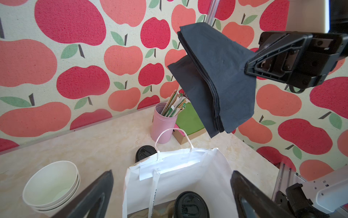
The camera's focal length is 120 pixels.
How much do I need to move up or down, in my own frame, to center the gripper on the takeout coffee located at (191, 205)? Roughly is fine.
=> In gripper coordinates, the vertical delta from the gripper's pointing axis to the takeout coffee located at (191, 205) is 25 cm down.
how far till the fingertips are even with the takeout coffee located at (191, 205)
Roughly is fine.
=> In the gripper's forward direction, the gap from the tips to the takeout coffee located at (191, 205) measures 10 cm.
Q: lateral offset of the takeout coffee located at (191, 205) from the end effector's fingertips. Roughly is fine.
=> The off-center distance of the takeout coffee located at (191, 205) from the gripper centerline is 5 cm to the right.
